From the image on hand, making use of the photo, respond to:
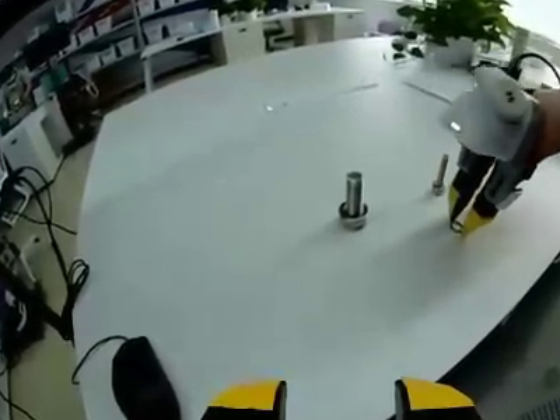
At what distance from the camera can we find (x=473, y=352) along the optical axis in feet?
0.702

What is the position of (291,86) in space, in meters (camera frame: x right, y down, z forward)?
(0.021, -0.333, 0.749)

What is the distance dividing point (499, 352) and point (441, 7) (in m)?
1.028

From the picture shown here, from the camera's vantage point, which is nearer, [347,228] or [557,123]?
[557,123]

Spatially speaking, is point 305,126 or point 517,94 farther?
point 305,126

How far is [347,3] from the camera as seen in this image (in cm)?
344.3

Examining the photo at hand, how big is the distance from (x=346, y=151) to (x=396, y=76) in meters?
0.462

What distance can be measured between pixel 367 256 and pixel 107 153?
69.8 centimetres

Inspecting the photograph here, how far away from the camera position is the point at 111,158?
2.105 ft

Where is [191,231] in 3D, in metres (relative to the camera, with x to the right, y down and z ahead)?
(-0.122, 0.027, 0.393)

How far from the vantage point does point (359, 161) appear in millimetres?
445

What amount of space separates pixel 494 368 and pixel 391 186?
0.272m

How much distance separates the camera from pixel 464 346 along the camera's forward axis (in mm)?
215

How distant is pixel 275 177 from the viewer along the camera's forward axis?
44.7 cm

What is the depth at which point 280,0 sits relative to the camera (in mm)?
3075

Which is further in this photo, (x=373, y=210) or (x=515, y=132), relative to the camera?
(x=373, y=210)

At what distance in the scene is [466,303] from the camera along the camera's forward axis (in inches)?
9.72

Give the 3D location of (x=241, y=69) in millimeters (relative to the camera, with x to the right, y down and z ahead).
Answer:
(-155, -507, 983)

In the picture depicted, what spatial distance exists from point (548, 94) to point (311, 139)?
1.270ft

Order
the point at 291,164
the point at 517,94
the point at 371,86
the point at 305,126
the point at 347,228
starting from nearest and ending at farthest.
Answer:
the point at 517,94 → the point at 347,228 → the point at 291,164 → the point at 305,126 → the point at 371,86

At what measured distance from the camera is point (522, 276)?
0.820 ft

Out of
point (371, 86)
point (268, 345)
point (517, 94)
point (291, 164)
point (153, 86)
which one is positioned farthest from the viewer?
point (153, 86)

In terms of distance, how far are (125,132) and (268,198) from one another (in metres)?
0.590
